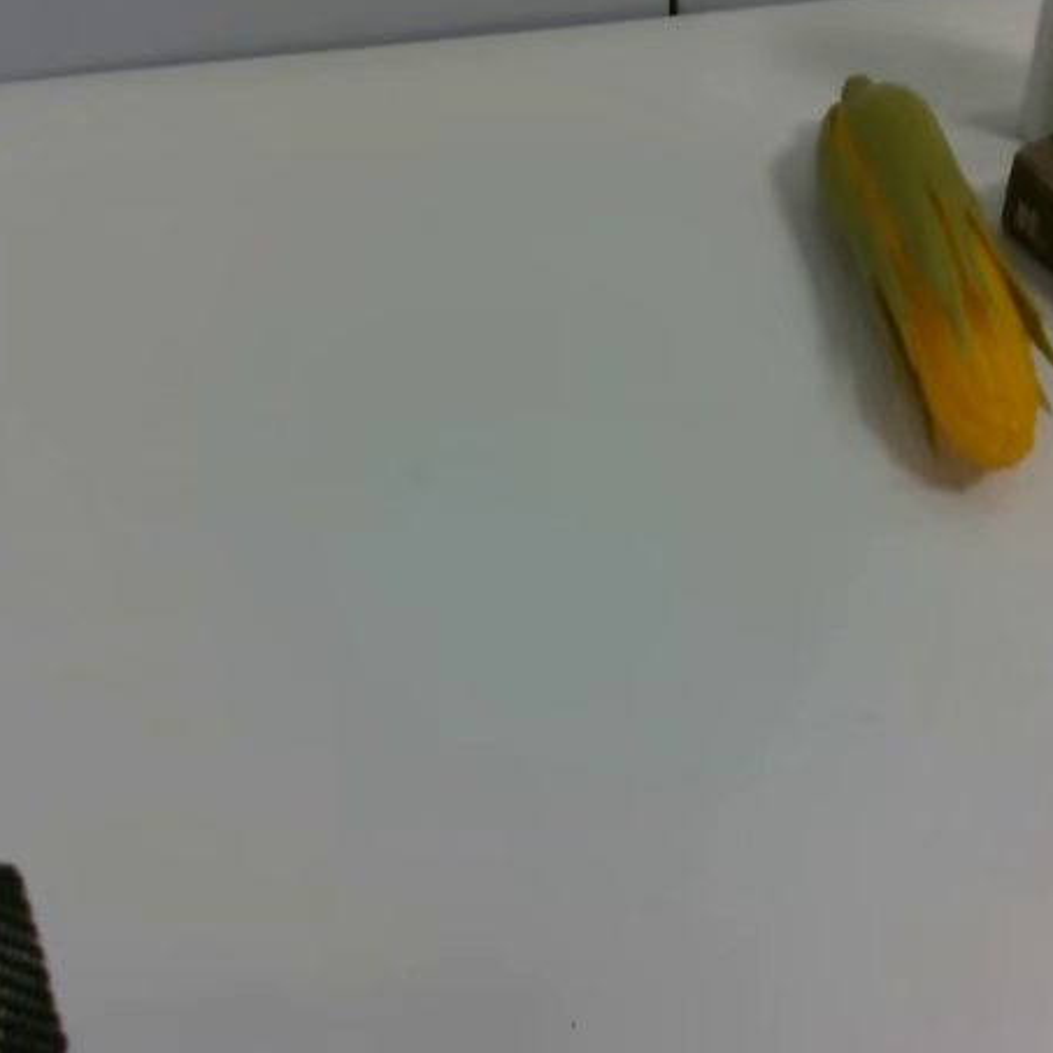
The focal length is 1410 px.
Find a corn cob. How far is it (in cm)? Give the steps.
Pixel: (933, 287)
Opposite edges: (876, 299), (992, 241)
Size in pixels = √((992 − 876)² + (299 − 241)²) = 130 px
True size ≈ 4.7 cm
Distance from the camera = focal length × true size ÷ size in pixels = 1410 × 4.7 ÷ 130 = 51.0 cm
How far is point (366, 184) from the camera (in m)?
0.63
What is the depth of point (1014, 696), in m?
0.45
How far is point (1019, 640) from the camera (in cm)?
46.5
